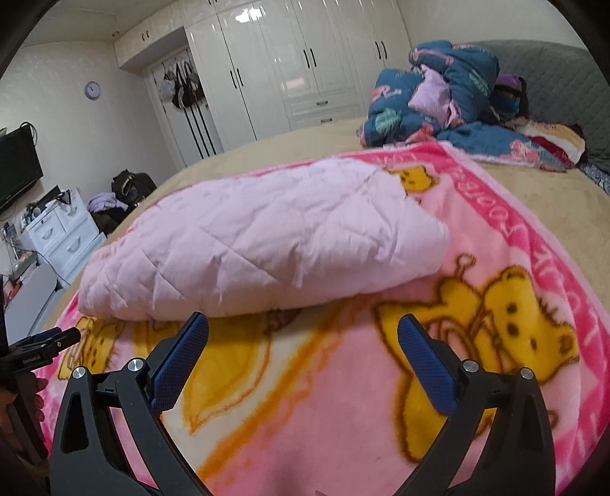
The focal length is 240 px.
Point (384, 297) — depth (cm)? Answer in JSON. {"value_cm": 24.0}
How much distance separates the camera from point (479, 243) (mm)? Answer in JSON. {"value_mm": 245}
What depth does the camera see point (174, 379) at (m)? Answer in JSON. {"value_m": 0.072}
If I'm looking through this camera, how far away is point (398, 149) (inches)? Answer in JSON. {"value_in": 24.2}
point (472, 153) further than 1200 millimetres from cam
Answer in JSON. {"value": false}
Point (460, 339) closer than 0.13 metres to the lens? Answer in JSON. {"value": false}
